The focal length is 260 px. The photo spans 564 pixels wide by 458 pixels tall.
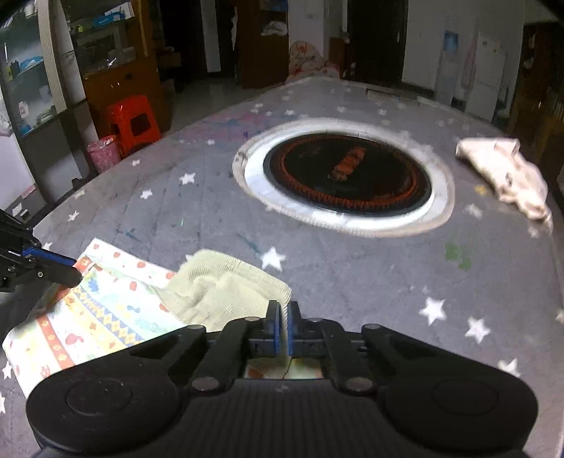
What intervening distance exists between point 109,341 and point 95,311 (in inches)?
1.36

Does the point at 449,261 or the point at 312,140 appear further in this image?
the point at 312,140

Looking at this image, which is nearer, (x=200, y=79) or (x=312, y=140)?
(x=312, y=140)

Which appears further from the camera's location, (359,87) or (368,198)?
(359,87)

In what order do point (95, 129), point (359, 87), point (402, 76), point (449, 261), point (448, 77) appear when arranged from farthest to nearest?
point (402, 76) > point (448, 77) > point (95, 129) > point (359, 87) > point (449, 261)

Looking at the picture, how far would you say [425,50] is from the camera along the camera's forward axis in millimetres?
2953

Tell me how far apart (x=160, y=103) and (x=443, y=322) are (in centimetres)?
259.0

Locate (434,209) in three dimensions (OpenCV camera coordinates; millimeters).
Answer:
(181, -41, 272)

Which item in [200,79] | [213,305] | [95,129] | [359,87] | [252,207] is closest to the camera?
[213,305]

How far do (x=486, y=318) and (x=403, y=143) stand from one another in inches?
13.14

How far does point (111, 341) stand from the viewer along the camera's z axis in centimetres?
14.7

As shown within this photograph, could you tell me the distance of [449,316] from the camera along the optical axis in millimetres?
175

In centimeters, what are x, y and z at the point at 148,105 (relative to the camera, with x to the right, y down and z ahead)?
(-102.1, -106.0, 161.7)

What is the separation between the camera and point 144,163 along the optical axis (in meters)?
0.371

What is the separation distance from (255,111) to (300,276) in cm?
44.2

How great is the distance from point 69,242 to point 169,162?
191 millimetres

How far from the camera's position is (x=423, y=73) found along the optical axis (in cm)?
326.0

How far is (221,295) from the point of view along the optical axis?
164 mm

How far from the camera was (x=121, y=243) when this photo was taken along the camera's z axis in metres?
0.242

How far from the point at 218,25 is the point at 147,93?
284.7 centimetres

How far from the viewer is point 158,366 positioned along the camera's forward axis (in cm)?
6.0

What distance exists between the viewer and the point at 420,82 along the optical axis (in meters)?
3.398

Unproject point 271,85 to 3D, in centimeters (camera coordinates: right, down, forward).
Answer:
(-14.8, -232.2, 334.3)
